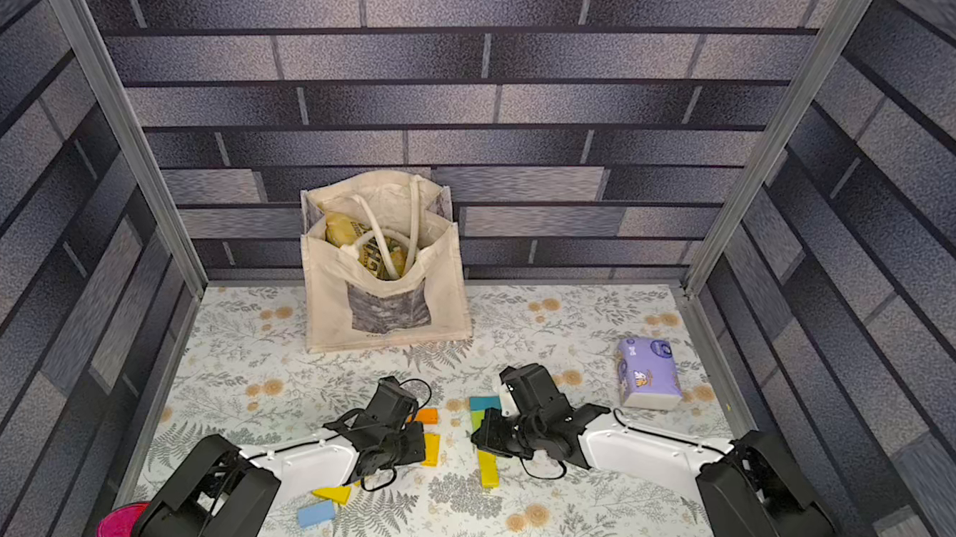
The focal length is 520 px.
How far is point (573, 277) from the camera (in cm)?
127.6
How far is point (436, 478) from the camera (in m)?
0.926
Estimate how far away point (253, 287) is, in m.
1.239
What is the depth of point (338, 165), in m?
1.040
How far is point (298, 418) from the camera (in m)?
1.007
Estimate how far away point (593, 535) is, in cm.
86.7
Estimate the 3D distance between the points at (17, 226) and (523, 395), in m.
0.740
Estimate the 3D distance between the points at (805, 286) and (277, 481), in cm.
94.3
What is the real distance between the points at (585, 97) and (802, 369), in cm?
62.1
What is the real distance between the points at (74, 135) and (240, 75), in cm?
28.1
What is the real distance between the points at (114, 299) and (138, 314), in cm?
9.0
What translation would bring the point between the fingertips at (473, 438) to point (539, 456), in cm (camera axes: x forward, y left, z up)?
4.1, -12.7, -4.0
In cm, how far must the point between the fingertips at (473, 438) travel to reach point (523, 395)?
20.5
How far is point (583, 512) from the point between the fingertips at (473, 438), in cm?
22.6
